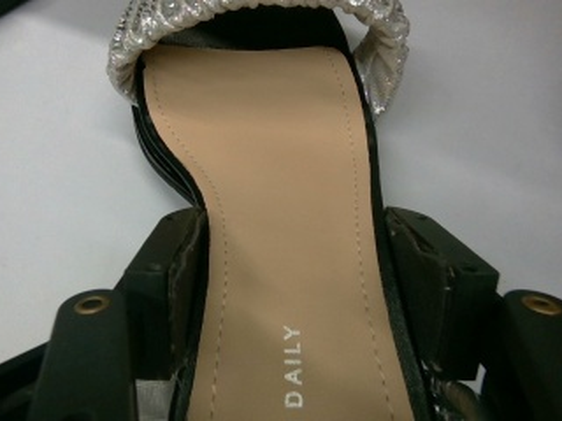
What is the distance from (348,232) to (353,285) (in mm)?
13

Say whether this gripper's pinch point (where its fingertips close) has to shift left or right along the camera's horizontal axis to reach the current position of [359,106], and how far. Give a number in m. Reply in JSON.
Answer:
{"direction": "right", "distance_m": 0.022}

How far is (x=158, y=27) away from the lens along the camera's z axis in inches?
3.93

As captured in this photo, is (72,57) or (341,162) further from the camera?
(72,57)

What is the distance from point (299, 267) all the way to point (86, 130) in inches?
4.53

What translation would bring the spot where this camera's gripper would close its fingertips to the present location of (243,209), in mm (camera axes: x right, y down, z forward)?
(-12, -7, -15)

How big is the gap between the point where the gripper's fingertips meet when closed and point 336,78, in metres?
0.059

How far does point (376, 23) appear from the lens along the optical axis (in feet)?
0.325

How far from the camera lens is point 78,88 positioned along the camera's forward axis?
0.161 meters

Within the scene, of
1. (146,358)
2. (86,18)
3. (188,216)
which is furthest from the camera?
(86,18)

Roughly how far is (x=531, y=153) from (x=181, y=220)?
12.9 centimetres

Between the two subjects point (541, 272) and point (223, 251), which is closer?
point (223, 251)

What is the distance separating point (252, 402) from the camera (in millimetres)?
74

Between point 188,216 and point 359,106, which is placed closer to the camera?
point 188,216

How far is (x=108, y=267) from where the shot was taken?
5.16 inches

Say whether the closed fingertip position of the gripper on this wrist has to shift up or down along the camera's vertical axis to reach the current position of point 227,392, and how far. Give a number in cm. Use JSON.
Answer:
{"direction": "down", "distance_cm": 2.9}

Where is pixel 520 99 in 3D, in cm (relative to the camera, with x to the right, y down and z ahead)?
(9.2, -4.3, 15.2)

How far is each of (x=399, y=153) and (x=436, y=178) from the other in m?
0.016

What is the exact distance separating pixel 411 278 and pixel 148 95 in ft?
0.327

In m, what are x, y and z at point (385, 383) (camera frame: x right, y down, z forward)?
(0.020, 0.034, 0.076)

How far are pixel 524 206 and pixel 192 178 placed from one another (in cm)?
11.3

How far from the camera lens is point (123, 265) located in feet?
0.431

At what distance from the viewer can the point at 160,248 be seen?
7.5cm

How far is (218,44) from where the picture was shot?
0.145 metres

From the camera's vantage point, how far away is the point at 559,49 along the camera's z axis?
160 mm

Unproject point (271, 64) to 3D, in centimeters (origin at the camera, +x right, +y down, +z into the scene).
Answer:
(-0.4, -5.4, 13.9)

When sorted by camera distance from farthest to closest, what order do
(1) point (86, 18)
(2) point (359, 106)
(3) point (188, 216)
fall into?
1. (1) point (86, 18)
2. (2) point (359, 106)
3. (3) point (188, 216)
